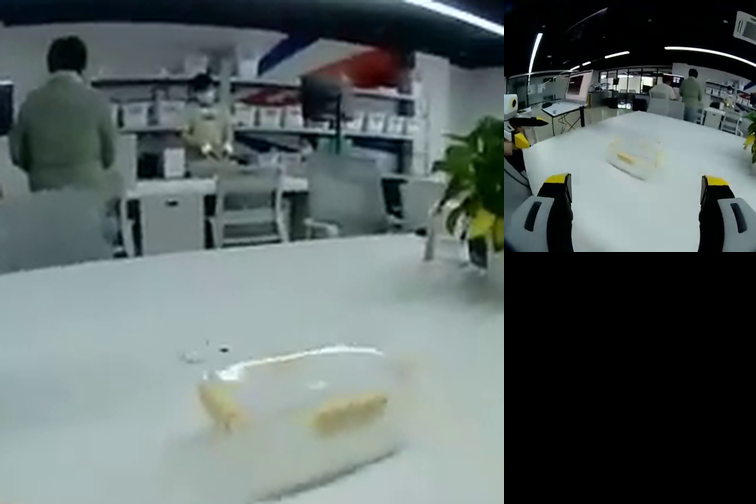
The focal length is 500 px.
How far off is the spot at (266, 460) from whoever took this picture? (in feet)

1.1 ft

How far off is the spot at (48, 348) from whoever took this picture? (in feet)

2.1 ft

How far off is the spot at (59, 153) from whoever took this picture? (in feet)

8.0 ft

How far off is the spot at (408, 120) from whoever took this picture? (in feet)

22.6 ft

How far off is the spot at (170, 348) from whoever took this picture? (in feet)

2.1 ft

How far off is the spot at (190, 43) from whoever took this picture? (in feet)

19.3 ft

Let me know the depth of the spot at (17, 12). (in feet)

16.1 ft

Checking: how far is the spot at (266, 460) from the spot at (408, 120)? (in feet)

23.8 ft

